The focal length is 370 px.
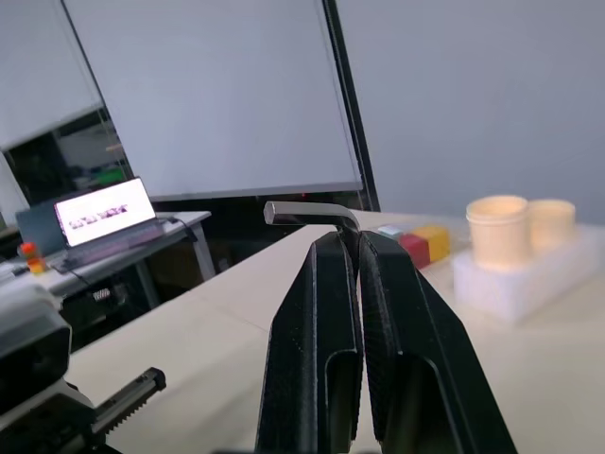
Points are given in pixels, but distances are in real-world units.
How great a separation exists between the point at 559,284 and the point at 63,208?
4.116 ft

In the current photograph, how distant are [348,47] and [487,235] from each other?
2.106ft

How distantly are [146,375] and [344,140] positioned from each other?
2.874 ft

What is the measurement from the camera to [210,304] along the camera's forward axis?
0.62 metres

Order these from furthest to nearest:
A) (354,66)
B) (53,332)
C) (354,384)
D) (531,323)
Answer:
(354,66) > (531,323) > (53,332) > (354,384)

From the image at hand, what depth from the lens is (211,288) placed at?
0.68 metres

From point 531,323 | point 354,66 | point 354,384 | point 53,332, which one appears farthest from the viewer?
point 354,66

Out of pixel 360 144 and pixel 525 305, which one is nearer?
pixel 525 305

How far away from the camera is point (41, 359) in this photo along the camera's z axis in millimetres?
159

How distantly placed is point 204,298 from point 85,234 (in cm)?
73.9

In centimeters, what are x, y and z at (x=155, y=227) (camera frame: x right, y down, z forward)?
(-46.3, 0.3, 121.0)

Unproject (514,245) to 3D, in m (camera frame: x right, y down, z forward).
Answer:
(0.222, 0.019, 0.379)

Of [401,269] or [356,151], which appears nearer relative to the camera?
[401,269]

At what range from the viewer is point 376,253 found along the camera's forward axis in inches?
3.14

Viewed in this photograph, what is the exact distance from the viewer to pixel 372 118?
35.50 inches

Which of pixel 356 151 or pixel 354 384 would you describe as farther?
pixel 356 151

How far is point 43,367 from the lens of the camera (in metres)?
0.16

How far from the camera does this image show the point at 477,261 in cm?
39.3

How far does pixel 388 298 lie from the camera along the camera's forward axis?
2.66 inches

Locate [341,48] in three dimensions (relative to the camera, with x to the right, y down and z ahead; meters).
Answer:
(0.102, -0.414, 0.864)

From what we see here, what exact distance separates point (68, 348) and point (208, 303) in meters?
0.46

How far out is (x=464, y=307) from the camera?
0.39 metres

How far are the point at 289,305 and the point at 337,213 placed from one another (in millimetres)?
32
